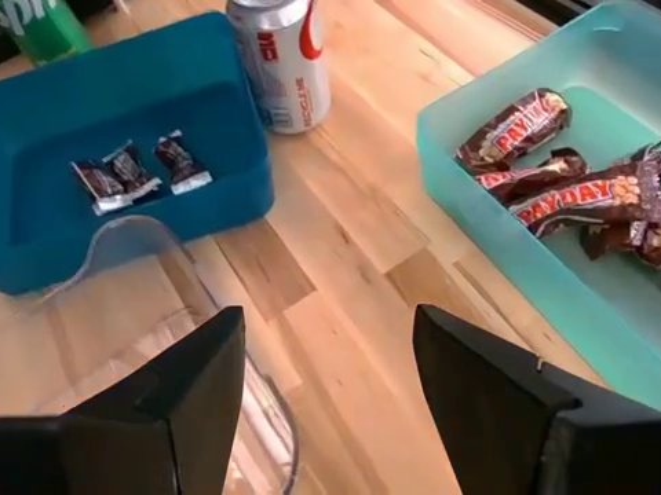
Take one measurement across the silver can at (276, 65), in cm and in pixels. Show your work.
Physical size ≈ 5.7 cm
Endpoints: (247, 69), (323, 59)
Apparent size = √((323 − 247)² + (69 − 59)²) = 77 px
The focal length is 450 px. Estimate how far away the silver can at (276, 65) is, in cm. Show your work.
Depth = focal length × physical size / apparent size = 450 × 5.7 / 77 = 33.3 cm
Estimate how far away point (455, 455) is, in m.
0.086
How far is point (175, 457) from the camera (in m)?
0.061
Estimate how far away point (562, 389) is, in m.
0.065
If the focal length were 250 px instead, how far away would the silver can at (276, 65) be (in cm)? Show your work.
Depth = focal length × physical size / apparent size = 250 × 5.7 / 77 = 18.5 cm
